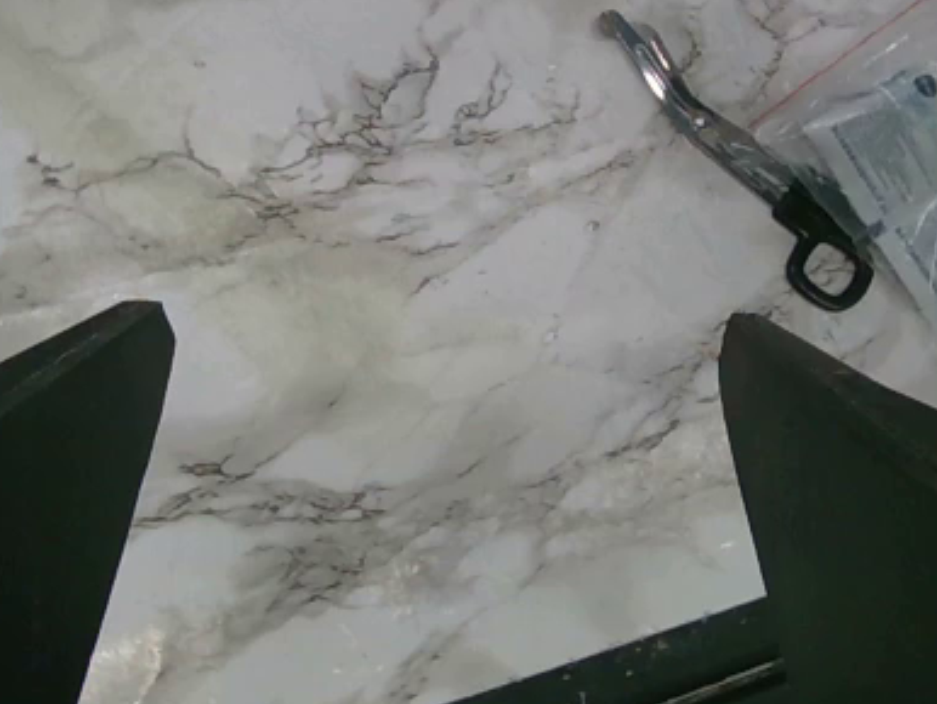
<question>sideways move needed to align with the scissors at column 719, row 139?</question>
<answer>right 10.1 cm</answer>
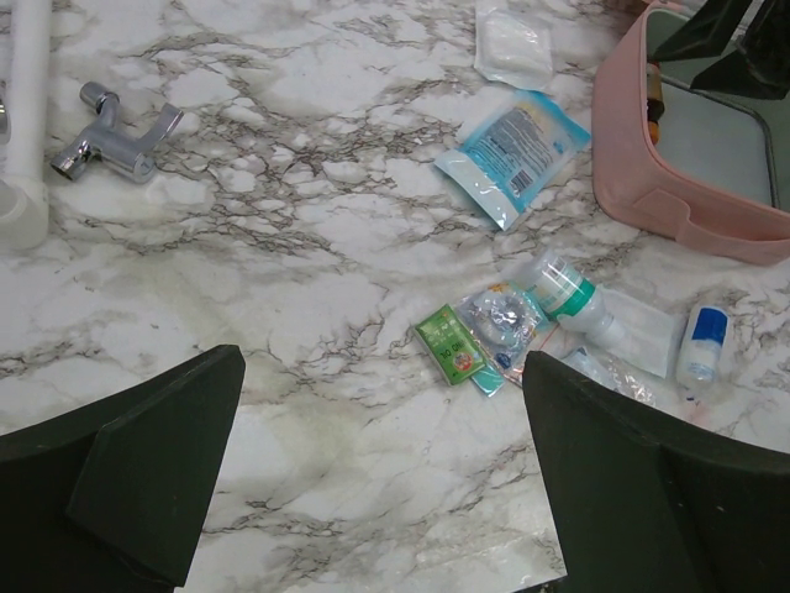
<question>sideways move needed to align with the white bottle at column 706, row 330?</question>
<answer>right 30.1 cm</answer>
